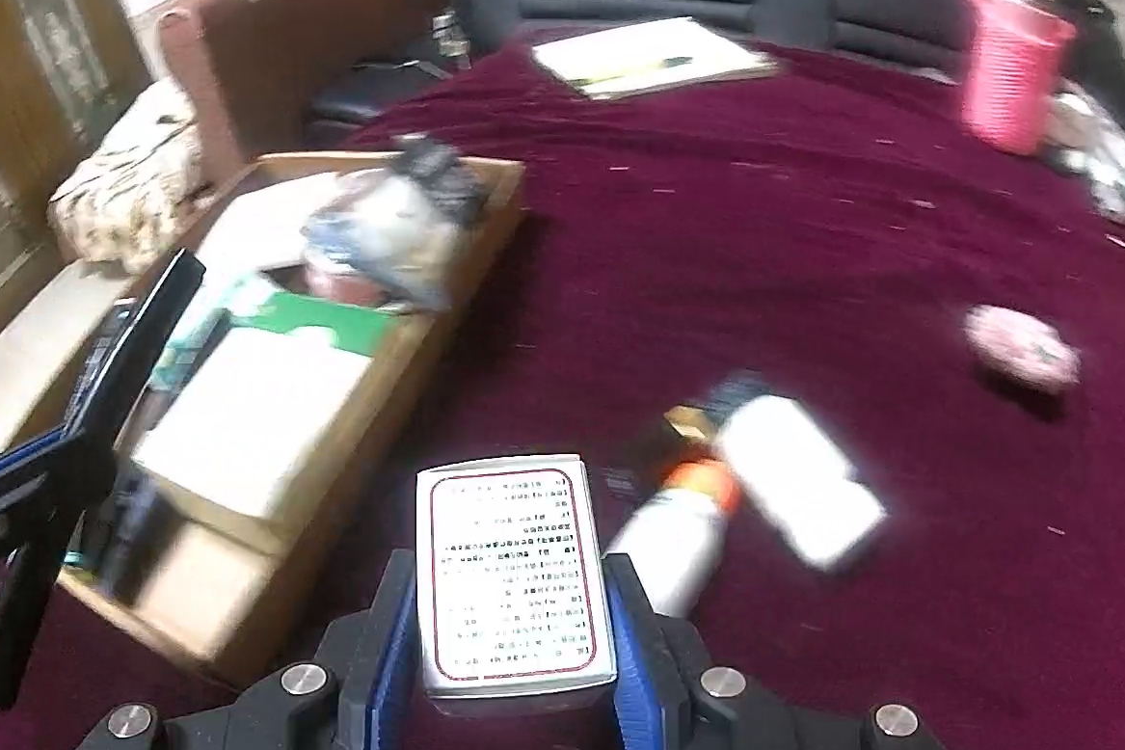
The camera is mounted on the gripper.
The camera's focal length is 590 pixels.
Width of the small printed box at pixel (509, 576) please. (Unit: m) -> It's about 0.034 m across.
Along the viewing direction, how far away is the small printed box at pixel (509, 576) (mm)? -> Around 104 mm.
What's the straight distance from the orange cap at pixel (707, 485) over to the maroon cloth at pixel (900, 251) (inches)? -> About 8.7 in, straight-line.
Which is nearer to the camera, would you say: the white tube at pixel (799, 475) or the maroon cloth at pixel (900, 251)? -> The white tube.
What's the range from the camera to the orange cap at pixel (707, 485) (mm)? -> That's 195 mm.
